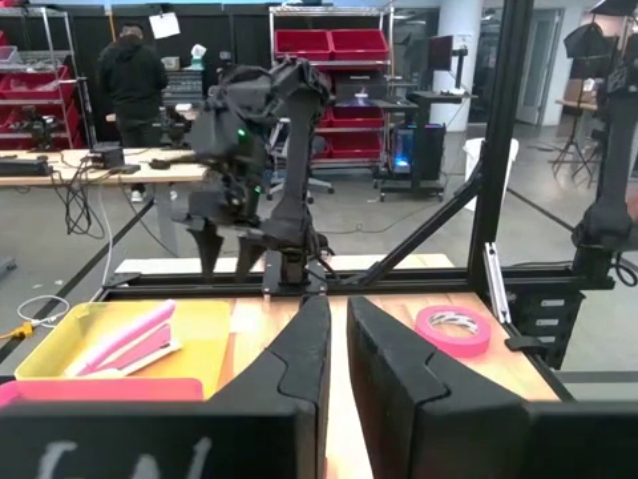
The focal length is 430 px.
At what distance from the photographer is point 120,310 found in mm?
694

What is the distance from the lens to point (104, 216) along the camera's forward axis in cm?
341.2

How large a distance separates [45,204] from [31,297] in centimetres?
186.7

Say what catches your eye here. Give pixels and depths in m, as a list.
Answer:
- pink stapler (125, 338): 0.601 m

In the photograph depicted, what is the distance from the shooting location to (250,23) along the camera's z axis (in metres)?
3.867

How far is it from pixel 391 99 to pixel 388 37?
0.505 metres

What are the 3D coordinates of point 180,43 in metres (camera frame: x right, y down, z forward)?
(-1.303, -1.836, 3.971)

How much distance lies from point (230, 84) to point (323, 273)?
42.3cm

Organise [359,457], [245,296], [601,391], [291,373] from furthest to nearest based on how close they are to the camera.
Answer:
[601,391] → [245,296] → [359,457] → [291,373]

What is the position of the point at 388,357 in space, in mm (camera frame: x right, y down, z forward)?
(12, 20, 73)

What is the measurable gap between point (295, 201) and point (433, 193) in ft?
11.236

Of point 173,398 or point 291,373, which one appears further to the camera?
point 173,398

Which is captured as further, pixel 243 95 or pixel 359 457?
pixel 243 95

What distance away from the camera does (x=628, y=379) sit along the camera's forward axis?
6.112 ft

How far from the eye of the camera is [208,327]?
0.732 metres

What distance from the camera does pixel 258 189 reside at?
57.3 cm

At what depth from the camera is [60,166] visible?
6.870 feet

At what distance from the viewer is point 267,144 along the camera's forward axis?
1.936 feet
